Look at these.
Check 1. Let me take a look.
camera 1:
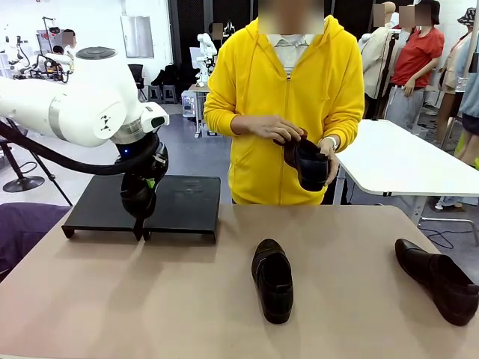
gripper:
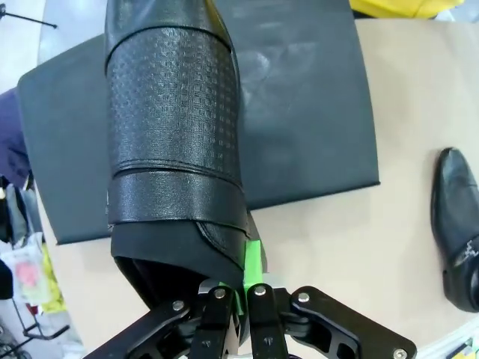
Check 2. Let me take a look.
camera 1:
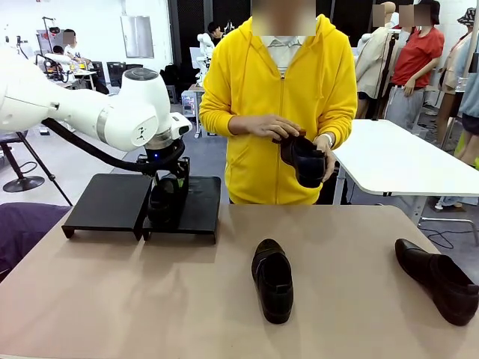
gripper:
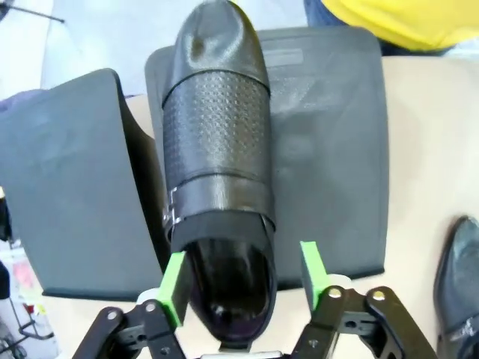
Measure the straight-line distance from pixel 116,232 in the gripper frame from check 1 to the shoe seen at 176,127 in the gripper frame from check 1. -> About 5.2cm apart.
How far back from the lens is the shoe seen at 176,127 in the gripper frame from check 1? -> It's 11.2cm away.
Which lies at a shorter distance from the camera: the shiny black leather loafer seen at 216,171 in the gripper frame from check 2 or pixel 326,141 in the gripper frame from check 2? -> Pretty sure it's the shiny black leather loafer seen at 216,171 in the gripper frame from check 2.
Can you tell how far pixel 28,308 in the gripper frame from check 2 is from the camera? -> I'd estimate 118.9cm.
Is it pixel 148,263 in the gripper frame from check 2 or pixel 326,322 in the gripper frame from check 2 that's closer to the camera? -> Pixel 326,322 in the gripper frame from check 2 is in front.
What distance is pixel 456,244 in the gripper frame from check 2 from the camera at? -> I'd estimate 28.4cm.
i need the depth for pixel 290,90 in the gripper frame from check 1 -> I'd say 28.0cm.
